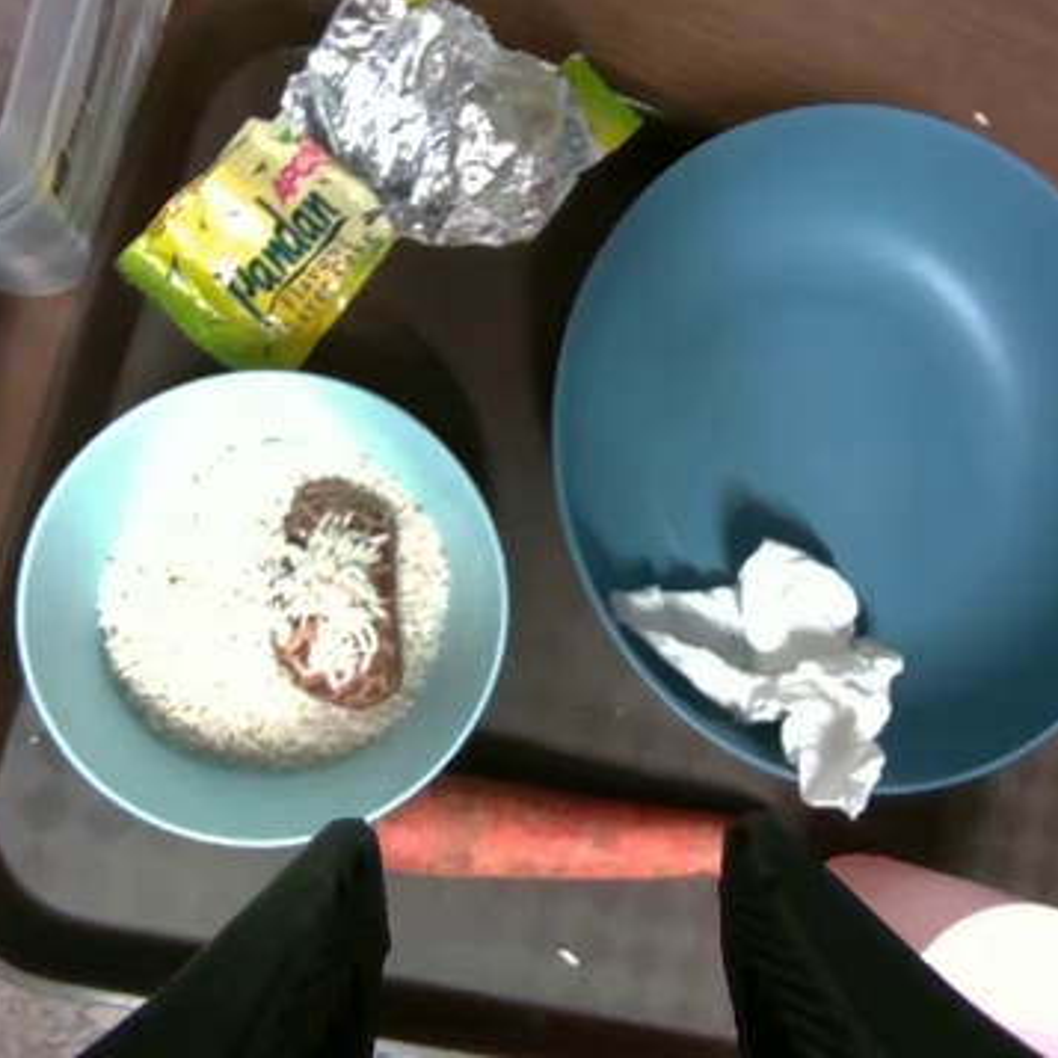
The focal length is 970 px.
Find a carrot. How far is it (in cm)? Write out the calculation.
Location: (481, 831)
Opposite edges: (549, 879), (554, 793)
Size in pixels = √((554 − 549)² + (879 − 793)²) = 86 px
True size ≈ 2.4 cm
Depth = focal length × true size ÷ size in pixels = 970 × 2.4 ÷ 86 = 27.1 cm
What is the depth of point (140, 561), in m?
0.266
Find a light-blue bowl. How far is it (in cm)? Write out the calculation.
Location: (211, 801)
Opposite edges: (27, 682), (492, 533)
Size in pixels = √((492 − 27)² + (682 − 533)²) = 488 px
True size ≈ 12.0 cm
Depth = focal length × true size ÷ size in pixels = 970 × 12.0 ÷ 488 = 23.9 cm
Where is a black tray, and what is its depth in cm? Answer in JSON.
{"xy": [81, 896], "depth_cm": 27.4}
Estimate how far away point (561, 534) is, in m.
0.308
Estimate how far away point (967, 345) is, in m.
0.333
